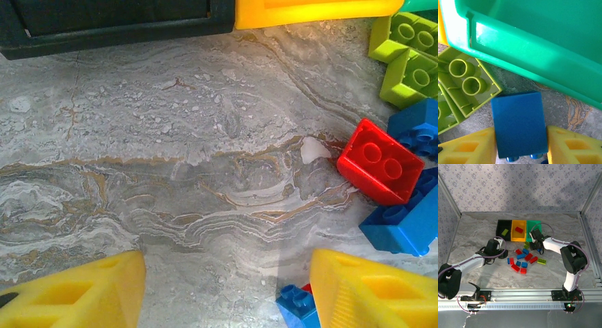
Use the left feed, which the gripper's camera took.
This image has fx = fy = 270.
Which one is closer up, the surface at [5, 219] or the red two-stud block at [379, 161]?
The surface at [5, 219]
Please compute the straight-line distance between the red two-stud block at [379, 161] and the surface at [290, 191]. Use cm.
About 5.7 centimetres
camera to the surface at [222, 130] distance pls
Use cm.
About 17.1 centimetres
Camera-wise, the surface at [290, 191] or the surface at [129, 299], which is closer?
The surface at [129, 299]
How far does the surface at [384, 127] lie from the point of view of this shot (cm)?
About 19.5 centimetres
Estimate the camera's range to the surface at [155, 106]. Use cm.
About 16.6 centimetres
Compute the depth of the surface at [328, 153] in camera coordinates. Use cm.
About 18.1 centimetres
